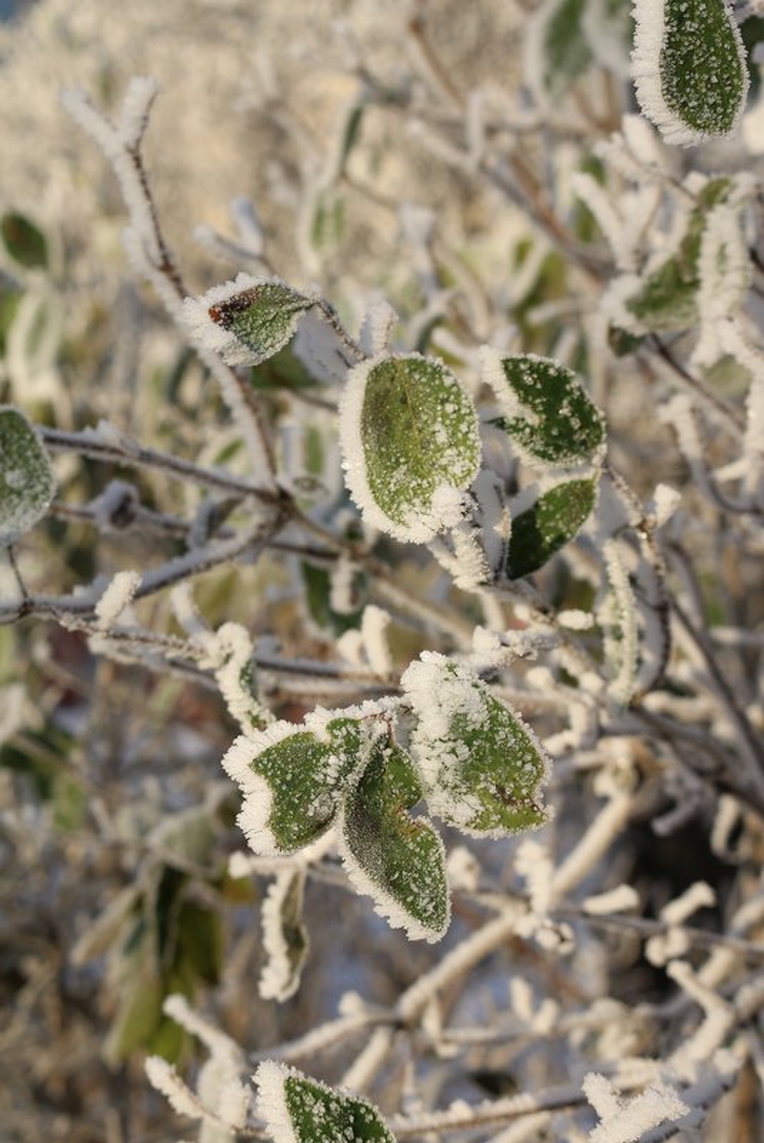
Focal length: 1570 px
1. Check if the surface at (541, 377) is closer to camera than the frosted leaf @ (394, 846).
no
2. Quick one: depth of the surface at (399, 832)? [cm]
about 31.3 centimeters
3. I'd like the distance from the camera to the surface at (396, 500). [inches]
about 13.3 inches
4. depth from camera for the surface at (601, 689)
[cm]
about 40.8 centimeters
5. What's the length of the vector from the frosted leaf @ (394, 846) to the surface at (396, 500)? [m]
about 0.075 meters
